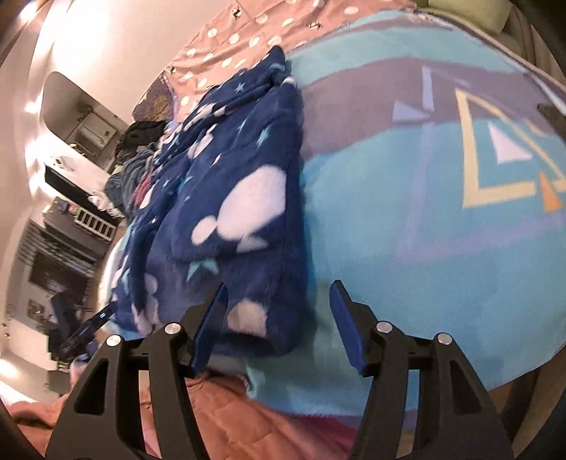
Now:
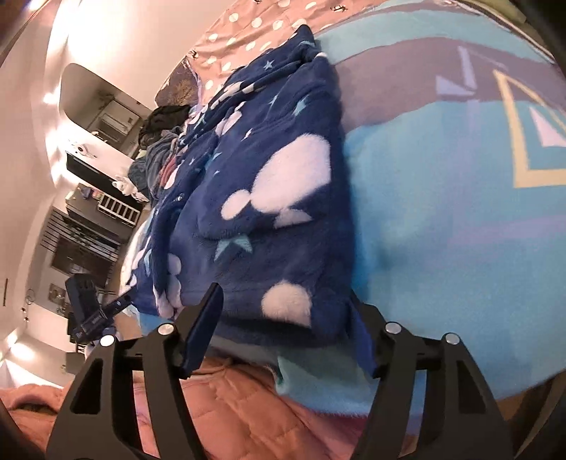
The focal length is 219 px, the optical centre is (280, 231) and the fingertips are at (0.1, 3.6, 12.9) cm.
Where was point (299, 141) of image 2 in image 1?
[260, 171]
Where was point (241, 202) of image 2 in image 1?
[208, 228]
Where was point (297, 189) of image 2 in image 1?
[256, 218]
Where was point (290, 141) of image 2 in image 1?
[253, 171]
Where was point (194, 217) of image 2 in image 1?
[168, 241]
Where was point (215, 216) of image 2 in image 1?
[186, 241]
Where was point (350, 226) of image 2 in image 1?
[302, 251]
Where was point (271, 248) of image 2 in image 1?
[235, 270]
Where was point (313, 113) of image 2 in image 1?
[274, 143]
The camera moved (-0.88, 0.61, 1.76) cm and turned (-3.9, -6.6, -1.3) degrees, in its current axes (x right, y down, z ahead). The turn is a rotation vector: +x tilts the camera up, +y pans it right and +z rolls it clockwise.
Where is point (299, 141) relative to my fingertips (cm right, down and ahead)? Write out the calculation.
Match in image 1: (260, 171)
Lens distortion: too large to triangulate
Depth ≈ 15.0 cm
Right of the camera ≈ 1.4 cm
Down from the camera ≈ -6.6 cm
From the fingertips = (right, down, depth) − fingertips = (1.4, -6.6, 15.0) − (0.1, 3.6, 12.9) = (1.3, -10.2, 2.1) cm
Between the fingers? no
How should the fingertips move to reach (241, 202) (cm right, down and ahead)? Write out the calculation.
Match in image 1: (208, 228)
Lens distortion: small
Without the rotation = (208, 228) rotated by (3.9, 6.6, 1.3) degrees = (235, 212)
Disparity in y = 212 − 202 = 10 px
Pixels from centre = 212 − 231 = -19 px
Depth = (focal length × move down − pixels from centre × move ahead) / disparity = (219 × 0.61 − (-19) × 1.76) / 10 = (133.59 − (-33.44)) / 10 = 167.03 / 10 = 16.7 cm
Right of the camera = (x − centre x) × depth / focal length = (241 − 280) × 16.7 / 219 = -3.0 cm
Down from the camera = (y − centre y) × depth / focal length = (202 − 231) × 16.7 / 219 = -2.2 cm
From the fingertips = (right, down, depth) − fingertips = (-3.0, -2.2, 16.7) − (0.1, 3.6, 12.9) = (-3.1, -5.8, 3.8) cm
Between the fingers? no
